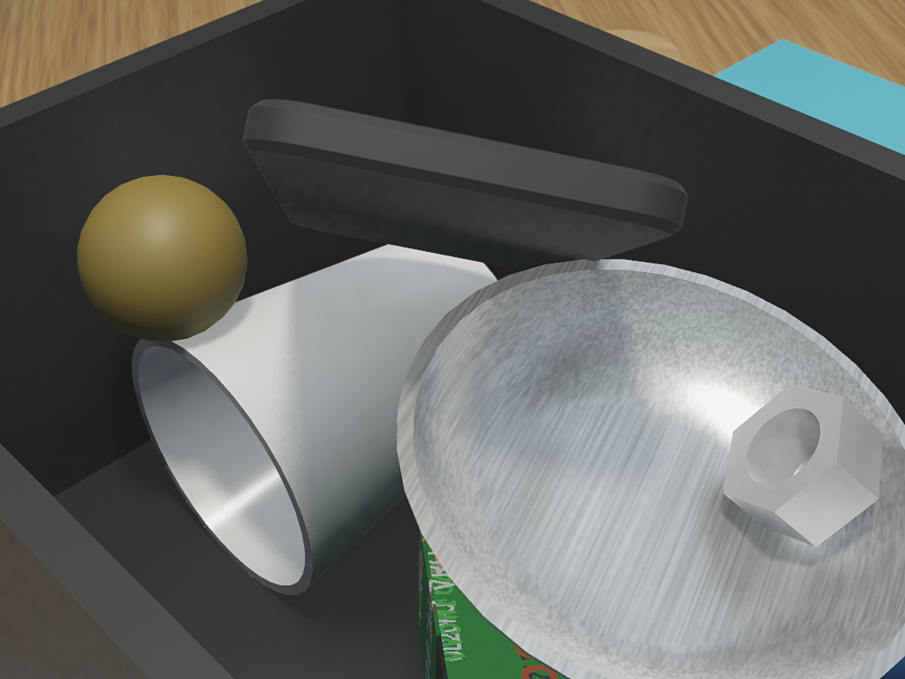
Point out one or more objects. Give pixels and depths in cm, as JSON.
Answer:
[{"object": "phone", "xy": [453, 189], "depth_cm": 20.5}, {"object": "ball", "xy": [162, 258], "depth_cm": 30.3}]

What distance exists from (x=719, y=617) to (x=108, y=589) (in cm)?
11.1

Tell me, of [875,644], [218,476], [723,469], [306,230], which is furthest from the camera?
[306,230]

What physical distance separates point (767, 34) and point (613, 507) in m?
0.401

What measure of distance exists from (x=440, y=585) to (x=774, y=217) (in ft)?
0.393

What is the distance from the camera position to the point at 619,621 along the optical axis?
246 millimetres

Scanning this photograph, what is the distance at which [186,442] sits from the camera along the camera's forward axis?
377 millimetres

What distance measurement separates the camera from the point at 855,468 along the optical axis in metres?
0.247

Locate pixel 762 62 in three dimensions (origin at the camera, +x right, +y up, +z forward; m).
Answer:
(0.112, 0.101, 0.488)

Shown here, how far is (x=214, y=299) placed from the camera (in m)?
0.313

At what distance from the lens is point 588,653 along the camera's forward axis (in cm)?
23.5

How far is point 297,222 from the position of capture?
32.7cm

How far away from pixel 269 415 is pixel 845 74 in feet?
0.884

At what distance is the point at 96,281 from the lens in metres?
0.308

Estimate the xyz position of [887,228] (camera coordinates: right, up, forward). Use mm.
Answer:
(98, 25, 302)

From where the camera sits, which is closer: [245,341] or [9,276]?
[245,341]

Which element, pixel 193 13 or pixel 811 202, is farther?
pixel 193 13

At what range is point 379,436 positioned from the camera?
333 mm
